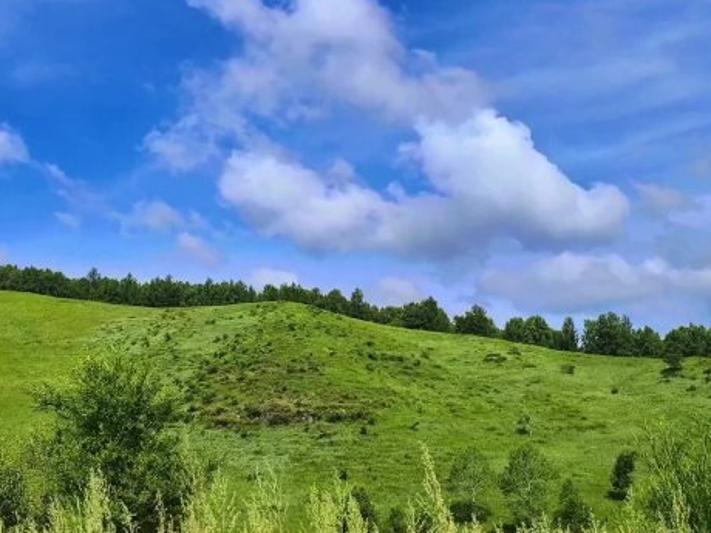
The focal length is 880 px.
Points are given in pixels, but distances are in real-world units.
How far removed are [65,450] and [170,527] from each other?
164ft

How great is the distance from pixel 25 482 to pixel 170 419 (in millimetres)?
10617

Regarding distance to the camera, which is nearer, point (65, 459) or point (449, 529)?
point (449, 529)

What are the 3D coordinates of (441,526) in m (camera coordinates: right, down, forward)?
(0.99, 3.00, 10.25)

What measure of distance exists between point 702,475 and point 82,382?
133 feet

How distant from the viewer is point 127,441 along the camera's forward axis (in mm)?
59174

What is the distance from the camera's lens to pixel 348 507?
1140 centimetres

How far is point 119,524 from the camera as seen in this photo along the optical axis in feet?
170

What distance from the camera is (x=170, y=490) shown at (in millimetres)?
55792

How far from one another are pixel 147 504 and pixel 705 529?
33.1 metres

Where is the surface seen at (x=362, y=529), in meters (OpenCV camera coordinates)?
(0.09, 3.35, 11.28)

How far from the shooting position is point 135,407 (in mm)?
60567

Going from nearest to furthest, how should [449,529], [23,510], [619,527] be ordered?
[449,529], [619,527], [23,510]

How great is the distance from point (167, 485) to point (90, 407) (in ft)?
26.8

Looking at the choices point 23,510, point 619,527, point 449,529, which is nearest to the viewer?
point 449,529

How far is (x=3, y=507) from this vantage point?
57.0 meters

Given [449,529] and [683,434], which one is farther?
[683,434]

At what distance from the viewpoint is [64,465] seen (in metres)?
55.6

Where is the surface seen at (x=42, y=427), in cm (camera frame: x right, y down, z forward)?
(-2421, 1242, 6808)

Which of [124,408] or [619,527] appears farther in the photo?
[124,408]

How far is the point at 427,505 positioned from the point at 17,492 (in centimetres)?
5438

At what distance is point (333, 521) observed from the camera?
11373 millimetres

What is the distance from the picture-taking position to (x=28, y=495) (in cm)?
5994
